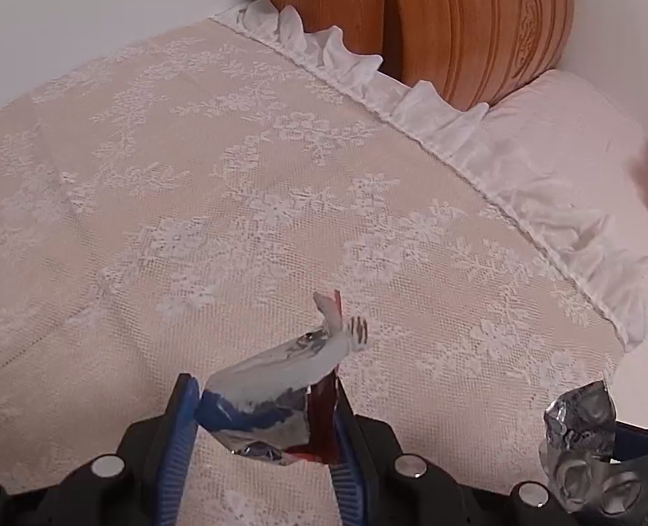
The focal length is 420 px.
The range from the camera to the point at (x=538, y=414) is nine inches.
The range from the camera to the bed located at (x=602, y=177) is thirty-nine inches.
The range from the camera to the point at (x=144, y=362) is nine inches.
